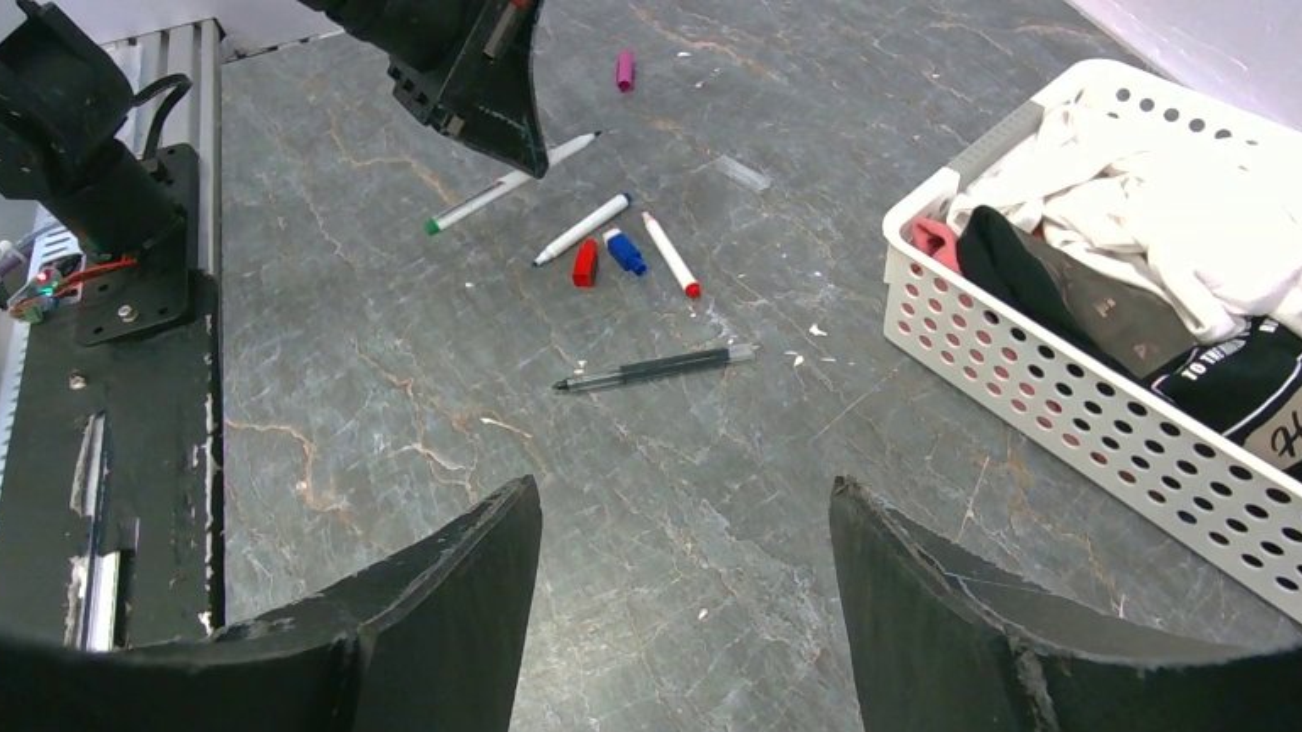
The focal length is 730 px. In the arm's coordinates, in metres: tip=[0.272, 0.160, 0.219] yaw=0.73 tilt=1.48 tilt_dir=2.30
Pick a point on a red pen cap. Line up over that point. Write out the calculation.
Red pen cap: at (583, 275)
Where the gripper would land: (708, 713)
Offset right in the image ≈ -0.075 m
Offset up in the image ≈ 0.259 m
Image right, in the arm's axes = (cos(yaw), sin(yaw)) = (cos(0.73), sin(0.73)) = (0.745, 0.667)
Image up, in the arm's axes = (-sin(yaw), cos(yaw)) = (-0.667, 0.745)
Move = offset right · image right + offset up · image up = -0.075 · (0.745, 0.667) + 0.259 · (-0.667, 0.745) = (-0.229, 0.143) m
Target = tip + move = (0.272, 0.160) + (-0.229, 0.143) = (0.043, 0.303) m
Distance to move = √((-0.229)² + 0.143²) = 0.270 m
Already lined up (within 0.02 m)? 0.270 ≥ 0.02, so no
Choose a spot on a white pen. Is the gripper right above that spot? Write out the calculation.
White pen: at (613, 207)
Where the gripper would land: (708, 713)
Offset right in the image ≈ -0.060 m
Offset up in the image ≈ 0.324 m
Image right, in the arm's axes = (cos(yaw), sin(yaw)) = (cos(0.73), sin(0.73)) = (0.745, 0.667)
Image up, in the arm's axes = (-sin(yaw), cos(yaw)) = (-0.667, 0.745)
Move = offset right · image right + offset up · image up = -0.060 · (0.745, 0.667) + 0.324 · (-0.667, 0.745) = (-0.261, 0.201) m
Target = tip + move = (0.272, 0.160) + (-0.261, 0.201) = (0.011, 0.361) m
Distance to move = √((-0.261)² + 0.201²) = 0.329 m
Lined up (within 0.02 m)? 0.329 ≥ 0.02, so no
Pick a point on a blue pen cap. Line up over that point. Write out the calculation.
Blue pen cap: at (623, 249)
Where the gripper would land: (708, 713)
Offset right in the image ≈ -0.050 m
Offset up in the image ≈ 0.280 m
Image right, in the arm's axes = (cos(yaw), sin(yaw)) = (cos(0.73), sin(0.73)) = (0.745, 0.667)
Image up, in the arm's axes = (-sin(yaw), cos(yaw)) = (-0.667, 0.745)
Move = offset right · image right + offset up · image up = -0.050 · (0.745, 0.667) + 0.280 · (-0.667, 0.745) = (-0.224, 0.175) m
Target = tip + move = (0.272, 0.160) + (-0.224, 0.175) = (0.048, 0.335) m
Distance to move = √((-0.224)² + 0.175²) = 0.284 m
Already lined up (within 0.02 m)? 0.284 ≥ 0.02, so no
